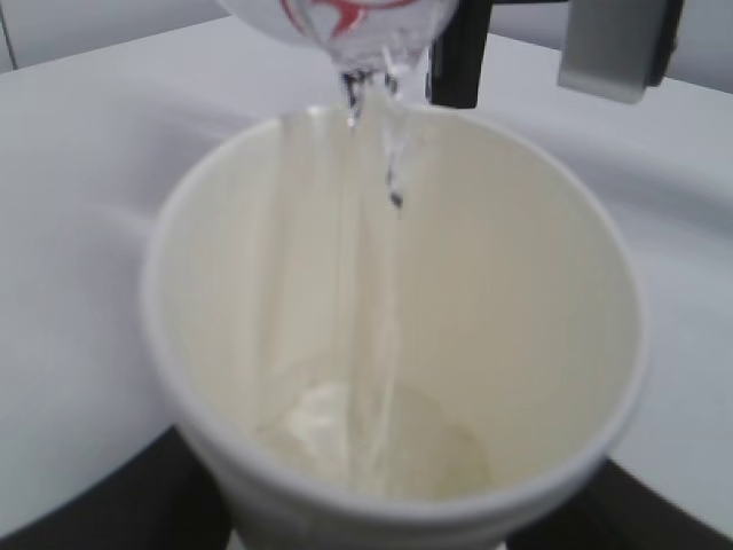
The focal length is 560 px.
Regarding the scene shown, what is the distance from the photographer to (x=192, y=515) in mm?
84

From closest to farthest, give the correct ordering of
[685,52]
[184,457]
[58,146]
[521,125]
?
[184,457] → [58,146] → [521,125] → [685,52]

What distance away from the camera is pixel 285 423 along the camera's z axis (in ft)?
0.467

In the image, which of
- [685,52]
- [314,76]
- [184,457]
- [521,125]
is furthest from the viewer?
[685,52]

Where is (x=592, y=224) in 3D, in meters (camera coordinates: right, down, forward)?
(0.037, -0.005, 0.094)

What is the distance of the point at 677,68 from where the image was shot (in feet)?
1.760

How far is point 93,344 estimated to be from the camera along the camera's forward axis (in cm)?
19.4

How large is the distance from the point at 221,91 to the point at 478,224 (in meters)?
0.325

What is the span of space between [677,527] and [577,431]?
0.058 feet

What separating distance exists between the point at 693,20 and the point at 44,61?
54.5 cm

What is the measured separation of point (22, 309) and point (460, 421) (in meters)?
0.161

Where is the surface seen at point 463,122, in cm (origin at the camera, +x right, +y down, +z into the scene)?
(1.9, -2.6, 10.8)

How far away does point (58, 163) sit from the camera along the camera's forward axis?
292 mm

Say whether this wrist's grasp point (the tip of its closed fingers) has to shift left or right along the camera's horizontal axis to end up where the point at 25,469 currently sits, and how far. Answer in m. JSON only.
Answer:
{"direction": "left", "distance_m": 0.095}

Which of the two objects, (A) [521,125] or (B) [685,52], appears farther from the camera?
(B) [685,52]

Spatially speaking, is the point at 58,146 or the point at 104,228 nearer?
the point at 104,228

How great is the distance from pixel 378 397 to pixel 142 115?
0.906ft

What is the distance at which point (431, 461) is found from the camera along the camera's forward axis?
138mm

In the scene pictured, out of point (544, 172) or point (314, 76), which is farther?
point (314, 76)

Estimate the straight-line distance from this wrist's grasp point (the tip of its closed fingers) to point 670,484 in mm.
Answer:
108

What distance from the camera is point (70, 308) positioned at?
207 mm

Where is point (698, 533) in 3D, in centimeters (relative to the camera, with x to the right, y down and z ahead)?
(4.1, 3.4, 7.0)

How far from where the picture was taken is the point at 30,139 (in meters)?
0.310

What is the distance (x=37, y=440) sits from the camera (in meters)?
0.162

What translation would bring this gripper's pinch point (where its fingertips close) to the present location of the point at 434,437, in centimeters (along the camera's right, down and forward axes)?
(1.5, 1.4, 2.1)

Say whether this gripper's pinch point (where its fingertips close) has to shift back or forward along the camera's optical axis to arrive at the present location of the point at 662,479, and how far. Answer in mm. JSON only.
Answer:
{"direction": "forward", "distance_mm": 51}

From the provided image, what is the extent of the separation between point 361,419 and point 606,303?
3.05 inches
